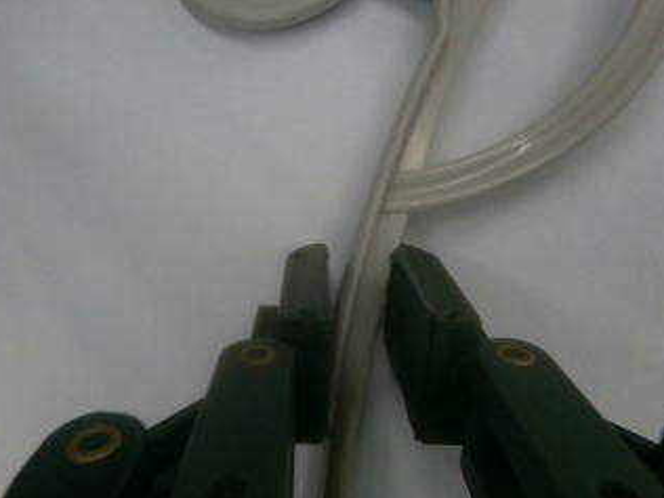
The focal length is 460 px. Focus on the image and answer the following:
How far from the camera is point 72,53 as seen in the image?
132 mm

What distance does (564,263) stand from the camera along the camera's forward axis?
4.21 inches

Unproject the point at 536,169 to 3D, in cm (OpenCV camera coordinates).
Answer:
(4.7, -1.8, 10.7)

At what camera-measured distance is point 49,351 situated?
11.8cm

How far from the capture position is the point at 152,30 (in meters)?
0.130

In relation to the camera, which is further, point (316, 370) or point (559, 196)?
point (559, 196)

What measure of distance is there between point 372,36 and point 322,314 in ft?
0.276

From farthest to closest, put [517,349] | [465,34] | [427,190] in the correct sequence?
[465,34], [427,190], [517,349]

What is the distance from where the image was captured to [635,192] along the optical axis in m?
0.108

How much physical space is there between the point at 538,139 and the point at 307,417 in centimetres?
8.0

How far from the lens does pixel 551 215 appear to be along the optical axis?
0.357 feet

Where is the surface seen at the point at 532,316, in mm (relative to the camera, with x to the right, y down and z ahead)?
(46, 15, 106)

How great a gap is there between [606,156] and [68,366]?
14.4 cm

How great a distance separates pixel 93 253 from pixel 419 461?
0.098m

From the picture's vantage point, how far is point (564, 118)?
109 millimetres

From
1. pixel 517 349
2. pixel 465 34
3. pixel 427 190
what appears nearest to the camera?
pixel 517 349

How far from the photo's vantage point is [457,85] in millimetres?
116

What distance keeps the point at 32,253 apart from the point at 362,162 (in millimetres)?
94

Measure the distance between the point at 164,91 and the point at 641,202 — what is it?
12.4 centimetres

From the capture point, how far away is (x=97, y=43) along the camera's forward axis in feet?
0.430

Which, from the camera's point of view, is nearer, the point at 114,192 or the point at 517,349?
the point at 517,349

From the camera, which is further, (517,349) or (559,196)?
(559,196)

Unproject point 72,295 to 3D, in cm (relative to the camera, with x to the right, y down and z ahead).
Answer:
(-7.0, 1.2, 12.0)
